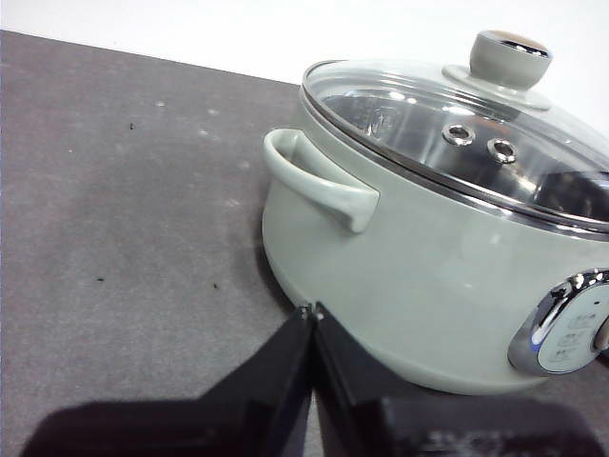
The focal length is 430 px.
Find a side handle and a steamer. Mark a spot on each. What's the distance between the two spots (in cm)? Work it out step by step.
Side handle: at (319, 182), depth: about 21.8 cm
Steamer: at (428, 268), depth: about 22.1 cm
Difference in the image plane: about 7.1 cm
Depth difference = 22.1 - 21.8 = 0.3 cm
Distance = sqrt(difference in the image plane^2 + depth difference^2) = sqrt(7.1^2 + 0.3^2) = 7.1 cm
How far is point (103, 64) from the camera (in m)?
0.61
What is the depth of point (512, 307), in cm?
22.4
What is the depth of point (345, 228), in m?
0.24
